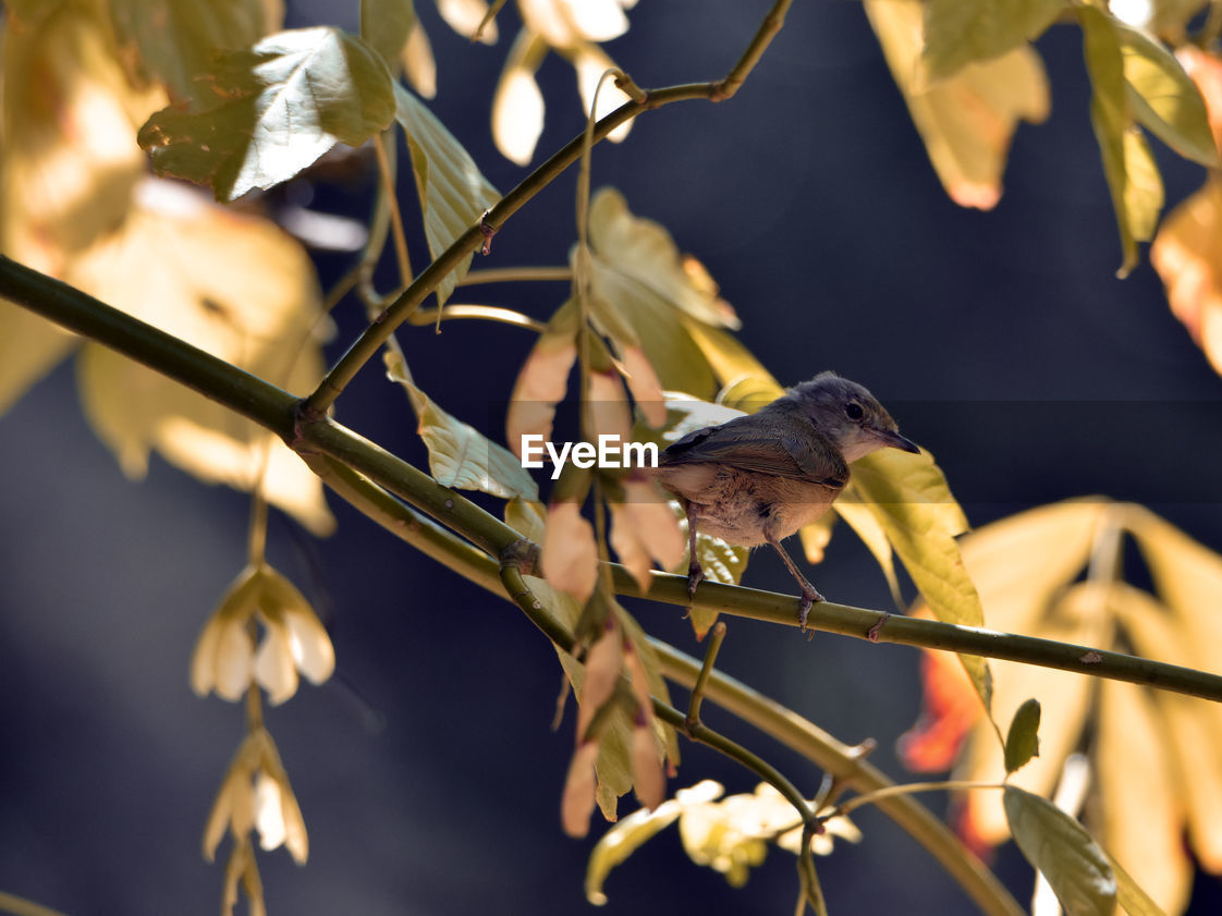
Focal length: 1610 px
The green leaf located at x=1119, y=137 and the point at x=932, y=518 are 11.6 centimeters apart.
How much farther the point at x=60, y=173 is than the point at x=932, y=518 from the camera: 8.0 centimeters.
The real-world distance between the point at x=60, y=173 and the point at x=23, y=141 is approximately 1.6 centimeters.
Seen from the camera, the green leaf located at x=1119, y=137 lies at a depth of 43.5 centimeters.
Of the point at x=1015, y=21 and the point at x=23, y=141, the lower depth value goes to the point at x=1015, y=21.
